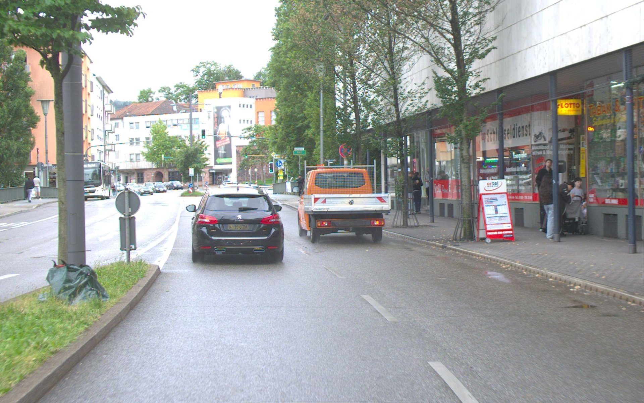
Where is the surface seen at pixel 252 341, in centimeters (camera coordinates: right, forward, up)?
(-66, 1131, -141)

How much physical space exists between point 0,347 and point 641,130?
1880 centimetres

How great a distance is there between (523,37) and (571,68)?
144 inches

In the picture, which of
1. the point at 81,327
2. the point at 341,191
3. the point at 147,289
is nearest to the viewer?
the point at 81,327

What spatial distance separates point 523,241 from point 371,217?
5.29m

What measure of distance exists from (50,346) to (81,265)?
13.4 feet

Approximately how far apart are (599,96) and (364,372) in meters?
19.7

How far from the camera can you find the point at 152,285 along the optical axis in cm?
1608

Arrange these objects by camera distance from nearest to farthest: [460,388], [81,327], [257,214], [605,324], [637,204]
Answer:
[460,388]
[81,327]
[605,324]
[257,214]
[637,204]

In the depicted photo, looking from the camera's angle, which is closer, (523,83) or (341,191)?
(523,83)

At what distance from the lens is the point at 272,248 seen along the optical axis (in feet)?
69.1

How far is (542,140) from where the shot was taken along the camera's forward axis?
32.3m

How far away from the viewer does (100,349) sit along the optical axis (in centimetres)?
1052

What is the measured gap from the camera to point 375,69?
43921 millimetres

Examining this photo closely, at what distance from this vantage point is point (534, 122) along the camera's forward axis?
32975 mm

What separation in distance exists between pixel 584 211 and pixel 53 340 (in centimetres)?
1979

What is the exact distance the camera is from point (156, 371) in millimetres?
9497

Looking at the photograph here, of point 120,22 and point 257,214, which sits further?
point 257,214

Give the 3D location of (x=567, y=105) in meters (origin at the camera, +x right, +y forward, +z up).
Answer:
(6.43, 29.87, 2.37)

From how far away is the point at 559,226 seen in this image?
26641mm

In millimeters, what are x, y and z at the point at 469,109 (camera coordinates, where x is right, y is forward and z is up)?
(3638, 27921, 2124)

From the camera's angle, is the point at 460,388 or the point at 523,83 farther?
the point at 523,83

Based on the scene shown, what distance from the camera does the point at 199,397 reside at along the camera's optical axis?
27.4 feet
